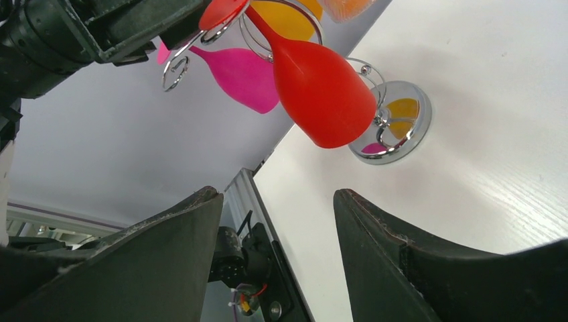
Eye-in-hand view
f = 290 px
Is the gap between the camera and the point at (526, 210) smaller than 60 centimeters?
Yes
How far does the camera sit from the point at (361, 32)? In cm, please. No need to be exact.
66
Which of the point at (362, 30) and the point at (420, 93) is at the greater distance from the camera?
point at (362, 30)
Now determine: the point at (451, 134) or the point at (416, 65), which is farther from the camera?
point at (416, 65)
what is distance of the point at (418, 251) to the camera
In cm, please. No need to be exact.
7
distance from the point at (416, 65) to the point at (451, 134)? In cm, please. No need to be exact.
15
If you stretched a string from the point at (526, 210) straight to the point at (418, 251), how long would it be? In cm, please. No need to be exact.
33
